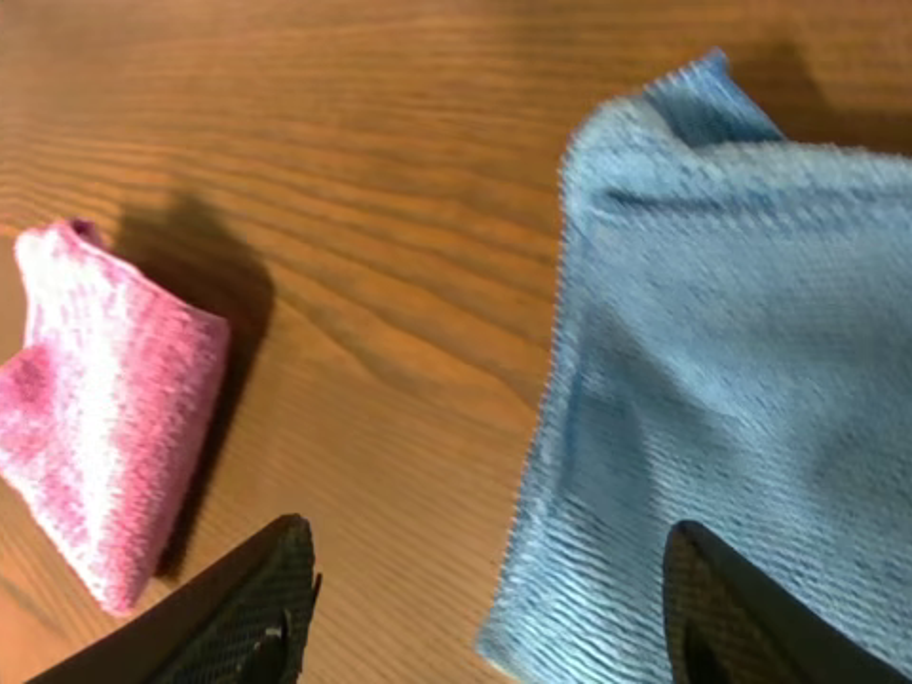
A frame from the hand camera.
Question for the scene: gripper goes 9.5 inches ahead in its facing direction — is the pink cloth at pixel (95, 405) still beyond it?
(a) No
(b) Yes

a

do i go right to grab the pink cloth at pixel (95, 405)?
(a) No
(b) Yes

a

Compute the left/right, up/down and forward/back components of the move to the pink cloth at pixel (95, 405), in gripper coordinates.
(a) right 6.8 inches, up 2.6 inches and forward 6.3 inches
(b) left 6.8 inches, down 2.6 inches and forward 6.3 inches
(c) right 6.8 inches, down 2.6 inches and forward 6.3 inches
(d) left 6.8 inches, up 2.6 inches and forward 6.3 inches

b

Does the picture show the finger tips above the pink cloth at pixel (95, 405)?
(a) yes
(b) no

b

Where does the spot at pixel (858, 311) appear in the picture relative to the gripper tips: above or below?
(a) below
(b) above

b

